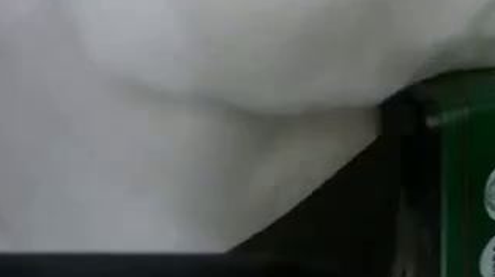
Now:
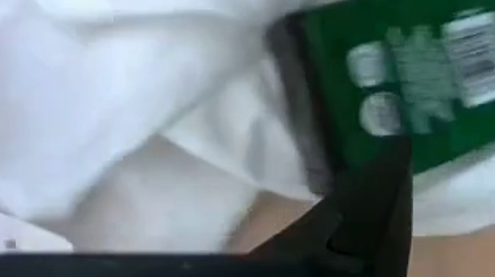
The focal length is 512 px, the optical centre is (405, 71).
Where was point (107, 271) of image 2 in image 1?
on the gripper
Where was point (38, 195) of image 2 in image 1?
out of view
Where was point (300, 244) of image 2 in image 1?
on the gripper
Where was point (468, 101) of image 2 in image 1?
out of view
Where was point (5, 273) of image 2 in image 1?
on the gripper
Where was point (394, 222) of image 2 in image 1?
on the gripper
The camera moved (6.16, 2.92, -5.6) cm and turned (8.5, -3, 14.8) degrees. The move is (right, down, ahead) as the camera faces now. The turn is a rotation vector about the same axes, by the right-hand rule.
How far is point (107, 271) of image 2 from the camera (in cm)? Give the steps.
Match in image 1: it moves with the camera, so can't triangulate
Depth by eye ≈ 3.5 cm
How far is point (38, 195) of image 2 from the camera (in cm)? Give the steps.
Match in image 1: out of view, so can't triangulate
Depth by eye ≈ 14.2 cm
